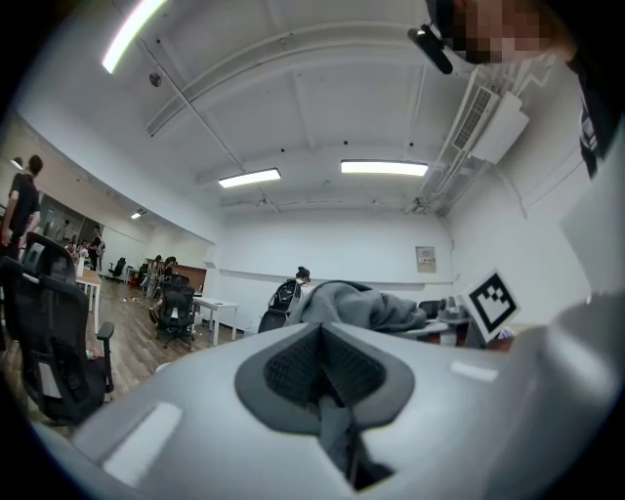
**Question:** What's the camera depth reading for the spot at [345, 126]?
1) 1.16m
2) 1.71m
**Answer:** 2) 1.71m

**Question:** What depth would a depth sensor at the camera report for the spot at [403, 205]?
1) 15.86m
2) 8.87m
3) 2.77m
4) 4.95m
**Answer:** 3) 2.77m

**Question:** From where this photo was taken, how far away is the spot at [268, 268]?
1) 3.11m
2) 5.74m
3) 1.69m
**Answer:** 1) 3.11m

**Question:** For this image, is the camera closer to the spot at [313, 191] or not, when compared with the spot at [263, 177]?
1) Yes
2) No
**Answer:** 2) No

